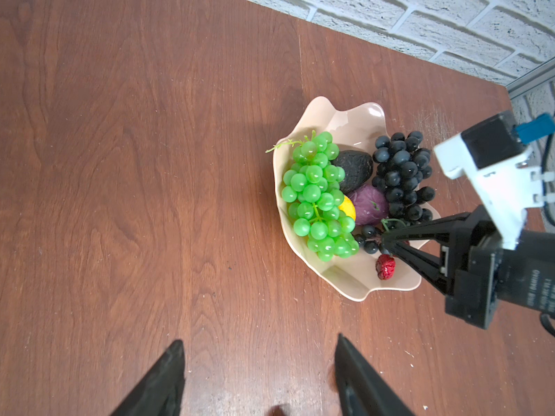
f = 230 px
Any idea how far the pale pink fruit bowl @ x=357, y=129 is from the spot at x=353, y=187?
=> roughly 3.5 inches
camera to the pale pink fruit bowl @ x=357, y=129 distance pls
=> The camera is 13.8 inches from the pale pink fruit bowl @ x=357, y=129.
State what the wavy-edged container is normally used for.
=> Holding or serving food
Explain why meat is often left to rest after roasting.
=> Resting helps the meat keep more of its juices when it is cut.
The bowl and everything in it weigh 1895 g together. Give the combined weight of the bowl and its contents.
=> 1895 g
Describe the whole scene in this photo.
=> A pale pink, wavy-edged bowl of fruit and vegetables, including green and black grapes, sits on a brown wood-grain surface beside a white brick wall. A black and white robot gripper reaches into the bowl from the right, and the dark fingers of another gripper show at the bottom edge.
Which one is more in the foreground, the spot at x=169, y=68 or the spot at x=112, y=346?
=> The spot at x=112, y=346, I think.
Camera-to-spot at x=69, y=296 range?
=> It's 8.6 inches away.
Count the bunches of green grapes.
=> One
